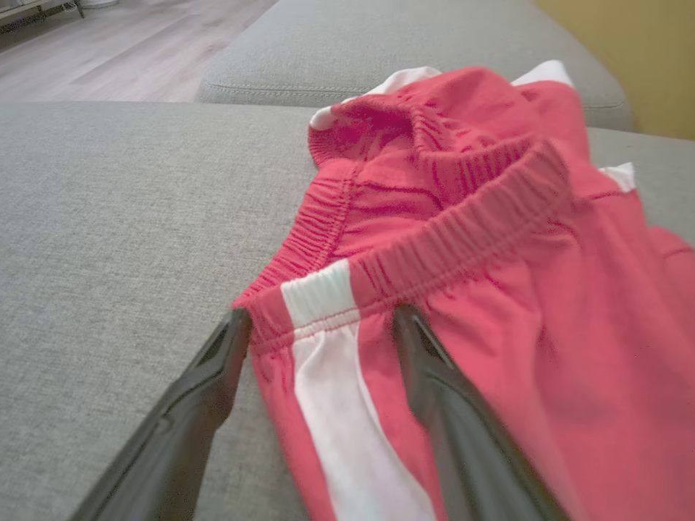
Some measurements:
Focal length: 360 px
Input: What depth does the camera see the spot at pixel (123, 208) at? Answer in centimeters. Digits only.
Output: 16.7
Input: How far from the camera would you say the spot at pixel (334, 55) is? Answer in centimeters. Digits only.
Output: 45.8
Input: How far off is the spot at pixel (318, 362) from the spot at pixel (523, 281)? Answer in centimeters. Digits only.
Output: 6.5
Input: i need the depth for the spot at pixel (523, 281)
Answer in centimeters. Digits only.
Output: 11.0
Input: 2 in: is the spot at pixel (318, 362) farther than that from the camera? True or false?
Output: True.
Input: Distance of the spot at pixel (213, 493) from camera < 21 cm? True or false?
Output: True.
